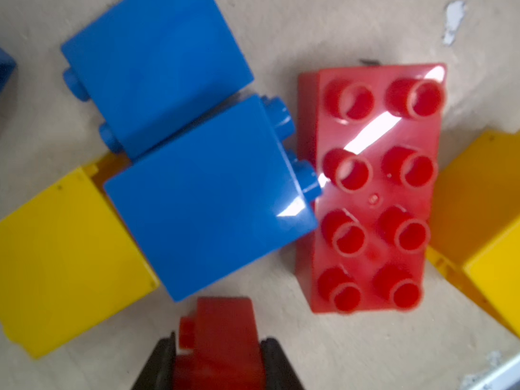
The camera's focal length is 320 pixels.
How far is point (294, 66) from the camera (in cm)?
9.4
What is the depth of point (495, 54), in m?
0.094
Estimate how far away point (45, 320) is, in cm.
7.7
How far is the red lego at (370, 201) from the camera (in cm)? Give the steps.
Real span ≈ 6.2 cm
Opposite edges: (369, 309), (372, 65)
Span in the image = √((372 - 369)² + (309 - 65)²) = 244 px
Depth = focal length × real span / span in the image = 320 × 6.2 / 244 = 8.1 cm
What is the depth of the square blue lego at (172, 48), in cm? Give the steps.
Real span ≈ 3.8 cm
Opposite edges: (93, 101), (222, 16)
Span in the image = √((222 - 93)² + (101 - 16)²) = 154 px
Depth = focal length × real span / span in the image = 320 × 3.8 / 154 = 7.9 cm
